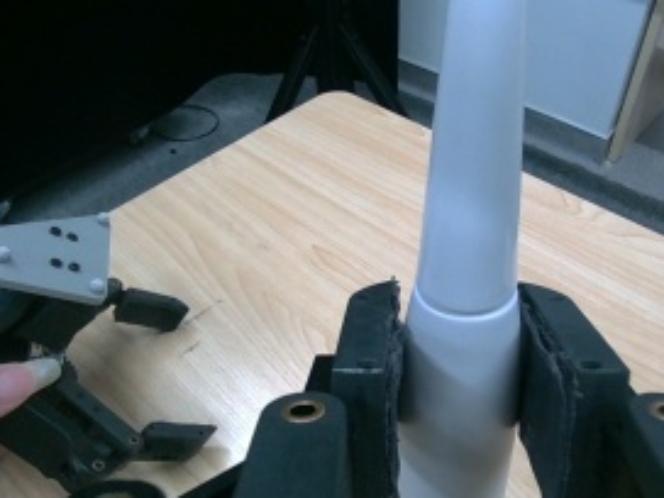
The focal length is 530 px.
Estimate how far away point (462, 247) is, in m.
0.082
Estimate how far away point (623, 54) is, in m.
1.230
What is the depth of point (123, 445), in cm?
25.2
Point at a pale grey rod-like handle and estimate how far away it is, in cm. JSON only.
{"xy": [467, 245], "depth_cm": 8.2}
